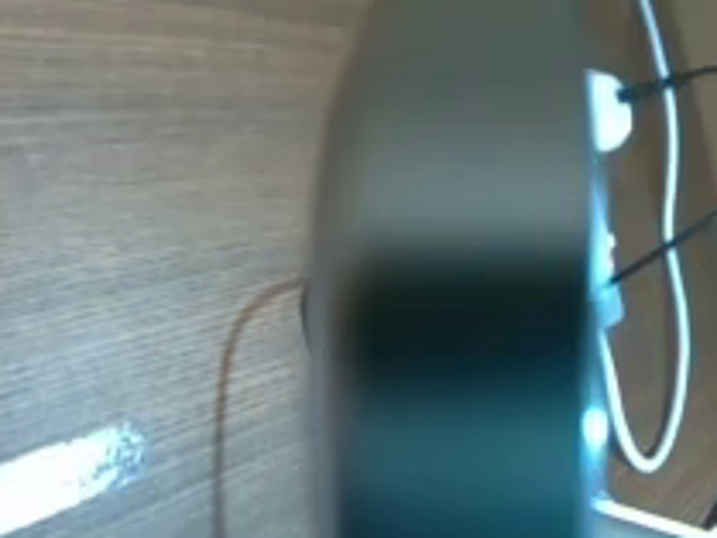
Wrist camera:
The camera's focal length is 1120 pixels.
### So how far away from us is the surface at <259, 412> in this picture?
41 centimeters

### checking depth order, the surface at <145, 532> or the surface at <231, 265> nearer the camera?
the surface at <145, 532>

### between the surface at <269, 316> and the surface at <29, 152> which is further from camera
the surface at <269, 316>

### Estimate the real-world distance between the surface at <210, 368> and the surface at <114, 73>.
11 centimeters

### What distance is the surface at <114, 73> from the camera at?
39 centimeters

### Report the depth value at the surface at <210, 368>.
40 centimeters

